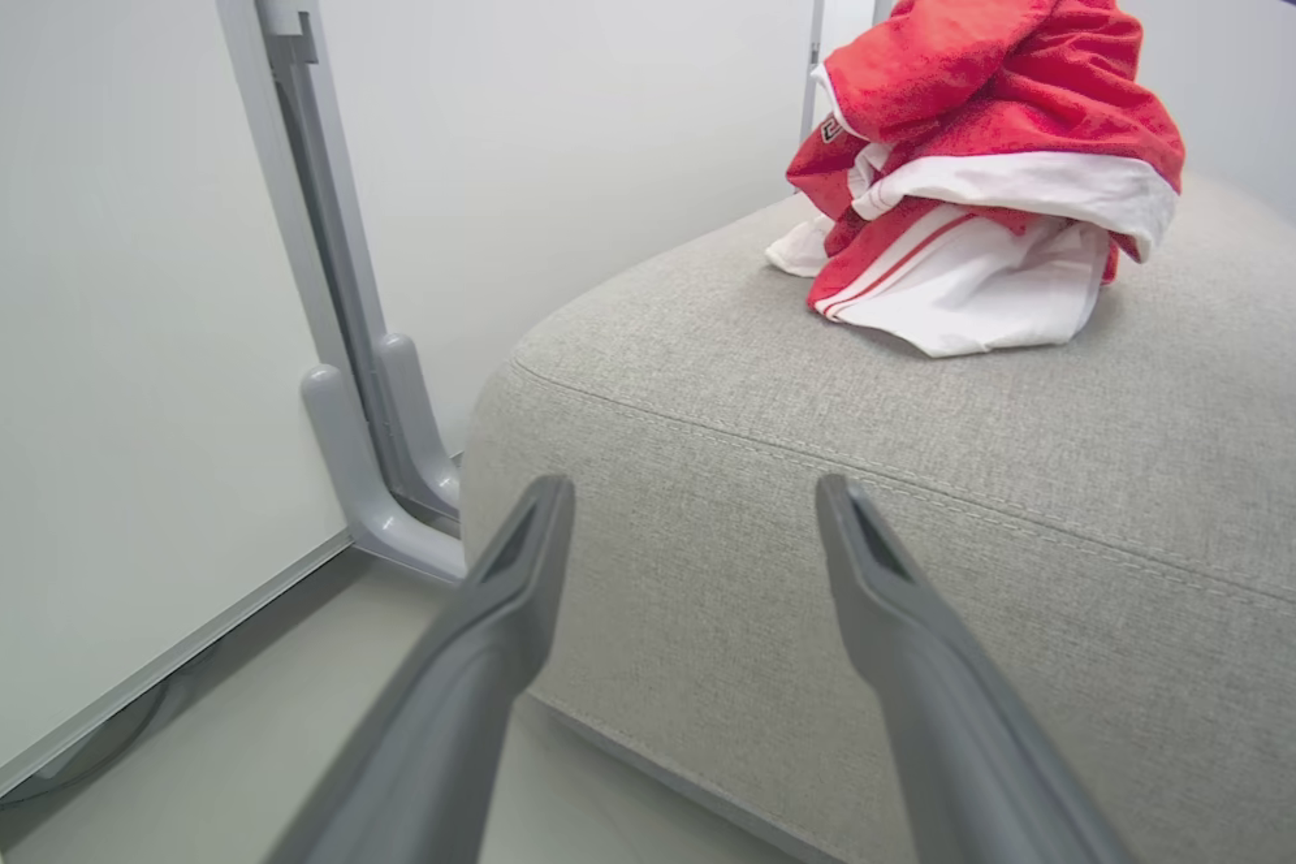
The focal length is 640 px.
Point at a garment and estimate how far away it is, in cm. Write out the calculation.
Pixel: (989, 160)
Opposite edges: (789, 178), (1179, 178)
Size in pixels = 1179 − 789 = 390 px
Real size ≈ 18.8 cm
Distance = focal length × real size ÷ size in pixels = 640 × 18.8 ÷ 390 = 30.9 cm
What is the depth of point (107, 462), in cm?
41.4
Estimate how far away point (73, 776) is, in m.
0.460
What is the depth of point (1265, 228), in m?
0.491
